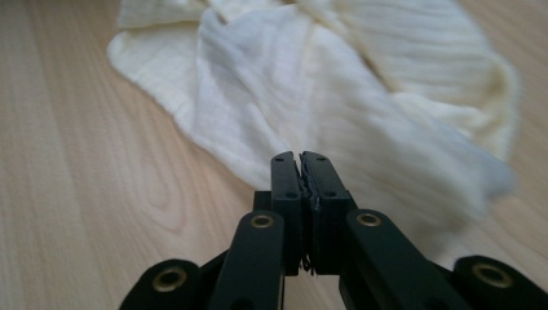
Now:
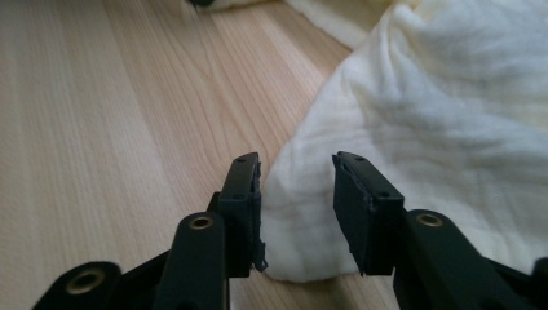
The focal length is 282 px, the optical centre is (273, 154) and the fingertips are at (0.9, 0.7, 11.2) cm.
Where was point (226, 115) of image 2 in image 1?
[148, 157]
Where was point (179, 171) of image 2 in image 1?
[96, 213]
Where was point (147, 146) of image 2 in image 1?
[67, 187]
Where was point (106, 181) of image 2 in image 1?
[20, 224]
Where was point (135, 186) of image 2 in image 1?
[50, 229]
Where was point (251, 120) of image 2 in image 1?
[171, 163]
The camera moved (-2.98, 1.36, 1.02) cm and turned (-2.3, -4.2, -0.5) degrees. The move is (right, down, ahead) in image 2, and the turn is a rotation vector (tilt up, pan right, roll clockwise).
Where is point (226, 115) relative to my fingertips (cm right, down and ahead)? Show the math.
In image 1: (148, 157)
Lens distortion: small
Corrected for the turn = (148, 157) rotated by (2.3, 4.2, 0.5) degrees = (172, 145)
Shift in x = 172 - 226 = -54 px
Pixels from centre = 172 - 273 = -101 px
Depth = (focal length * move right - pixels from centre * move ahead) / shift = (282 * (-2.98) - (-101) * 1.02) / (-54) = (-840.36 - (-103.02)) / (-54) = -737.34 / (-54) = 13.7 cm
Right of the camera = (x - centre x) * depth / focal length = (226 - 273) * 13.7 / 282 = -2.3 cm
Down from the camera = (y - centre y) * depth / focal length = (115 - 154) * 13.7 / 282 = -1.9 cm
Offset = (right, down, depth) - fingertips = (-2.3, -1.9, 13.7) - (0.9, 0.7, 11.2) = (-3.2, -2.6, 2.5) cm
Between the fingers? no
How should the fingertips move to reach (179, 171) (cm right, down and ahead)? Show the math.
In image 1: (96, 213)
Lens distortion: small
Corrected for the turn = (96, 213) rotated by (2.3, 4.2, 0.5) degrees = (124, 198)
Shift in x = 124 - 179 = -55 px
Pixels from centre = 124 - 273 = -149 px
Depth = (focal length * move right - pixels from centre * move ahead) / shift = (282 * (-2.98) - (-149) * 1.02) / (-55) = (-840.36 - (-151.98)) / (-55) = -688.38 / (-55) = 12.5 cm
Right of the camera = (x - centre x) * depth / focal length = (179 - 273) * 12.5 / 282 = -4.2 cm
Down from the camera = (y - centre y) * depth / focal length = (171 - 154) * 12.5 / 282 = 0.8 cm
Offset = (right, down, depth) - fingertips = (-4.2, 0.8, 12.5) - (0.9, 0.7, 11.2) = (-5.1, 0.1, 1.3) cm
Between the fingers? no
